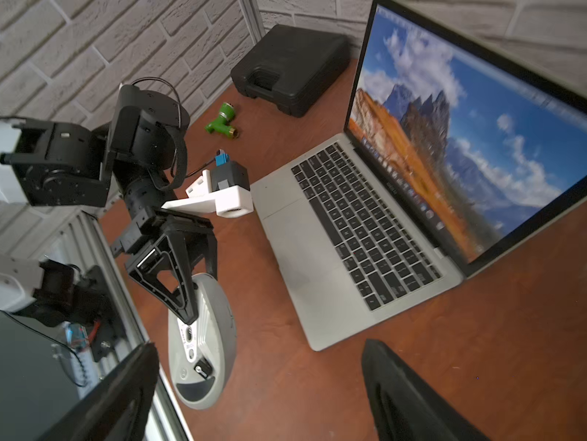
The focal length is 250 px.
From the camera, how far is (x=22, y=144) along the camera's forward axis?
21.7cm

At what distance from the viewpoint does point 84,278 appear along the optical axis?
0.500 meters

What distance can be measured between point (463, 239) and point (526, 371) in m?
0.136

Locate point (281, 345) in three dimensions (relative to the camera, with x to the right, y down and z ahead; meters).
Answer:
(-0.019, 0.169, 0.363)

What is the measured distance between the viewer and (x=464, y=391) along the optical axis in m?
0.301

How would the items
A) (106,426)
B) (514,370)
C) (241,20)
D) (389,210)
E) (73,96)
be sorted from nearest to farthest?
(106,426), (514,370), (389,210), (73,96), (241,20)

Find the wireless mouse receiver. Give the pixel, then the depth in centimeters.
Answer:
[202, 369], 20.0 centimeters

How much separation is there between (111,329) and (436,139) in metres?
0.600

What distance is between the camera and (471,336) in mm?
318

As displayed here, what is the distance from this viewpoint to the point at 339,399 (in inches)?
12.71

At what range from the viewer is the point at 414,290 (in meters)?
0.347

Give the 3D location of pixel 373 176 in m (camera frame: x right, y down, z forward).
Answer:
(0.129, -0.068, 0.430)

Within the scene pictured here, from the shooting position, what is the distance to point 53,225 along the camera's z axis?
57.9 centimetres

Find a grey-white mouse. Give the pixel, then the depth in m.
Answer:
[216, 325], 0.210 m

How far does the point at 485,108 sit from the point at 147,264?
34.2 cm

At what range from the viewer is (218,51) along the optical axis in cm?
69.9

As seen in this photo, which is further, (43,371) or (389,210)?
(43,371)

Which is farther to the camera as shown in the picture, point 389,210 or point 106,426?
point 389,210

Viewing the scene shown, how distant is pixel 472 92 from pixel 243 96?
520 mm
